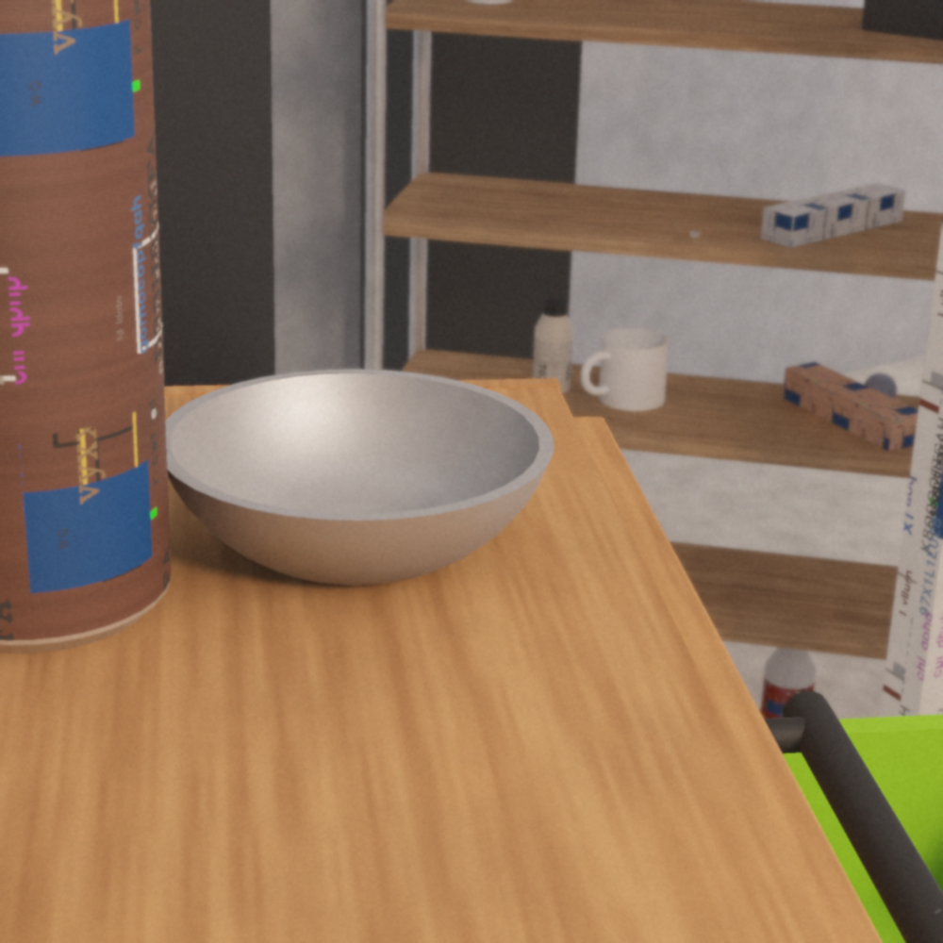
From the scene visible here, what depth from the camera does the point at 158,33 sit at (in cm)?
115.2

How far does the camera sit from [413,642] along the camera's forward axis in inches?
14.68

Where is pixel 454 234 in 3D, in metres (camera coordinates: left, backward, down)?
(0.018, -2.130, -0.262)

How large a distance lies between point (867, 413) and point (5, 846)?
1.95m

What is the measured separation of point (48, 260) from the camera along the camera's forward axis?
0.33m

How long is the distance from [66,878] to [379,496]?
14.6 centimetres

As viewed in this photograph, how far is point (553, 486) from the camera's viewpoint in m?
0.44

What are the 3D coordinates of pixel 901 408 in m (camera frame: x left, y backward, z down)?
(-0.487, -2.177, -0.071)

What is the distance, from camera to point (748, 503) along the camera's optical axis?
3188 mm

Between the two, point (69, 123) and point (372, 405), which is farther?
point (372, 405)

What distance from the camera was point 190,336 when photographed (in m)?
1.24

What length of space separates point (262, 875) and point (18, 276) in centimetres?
11.1

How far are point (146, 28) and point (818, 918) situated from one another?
0.19 metres

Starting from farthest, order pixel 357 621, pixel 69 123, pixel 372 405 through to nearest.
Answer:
pixel 372 405, pixel 357 621, pixel 69 123

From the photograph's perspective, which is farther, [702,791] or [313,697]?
[313,697]

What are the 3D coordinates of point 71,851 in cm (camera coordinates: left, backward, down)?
(6.4, -30.6, 6.0)

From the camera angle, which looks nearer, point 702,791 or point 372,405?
point 702,791

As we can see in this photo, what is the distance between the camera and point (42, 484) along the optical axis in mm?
348

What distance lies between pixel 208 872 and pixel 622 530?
15.1cm

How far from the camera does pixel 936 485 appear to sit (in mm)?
1655

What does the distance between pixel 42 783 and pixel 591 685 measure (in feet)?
0.33

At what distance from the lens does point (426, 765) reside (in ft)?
1.09

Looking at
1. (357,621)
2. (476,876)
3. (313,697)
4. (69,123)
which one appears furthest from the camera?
(357,621)
